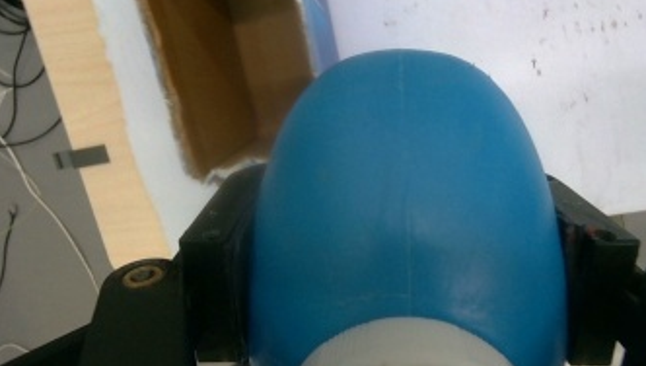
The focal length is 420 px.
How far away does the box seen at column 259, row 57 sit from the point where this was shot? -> Approx. 0.402 meters.
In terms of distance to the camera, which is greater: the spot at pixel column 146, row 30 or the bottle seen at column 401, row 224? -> The spot at pixel column 146, row 30.
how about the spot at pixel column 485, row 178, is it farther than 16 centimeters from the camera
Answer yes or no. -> No.
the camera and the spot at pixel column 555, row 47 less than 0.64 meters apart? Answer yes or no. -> Yes.
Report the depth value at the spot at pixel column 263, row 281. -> Approx. 0.077 meters.
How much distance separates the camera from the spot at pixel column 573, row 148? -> Approx. 0.380 meters.
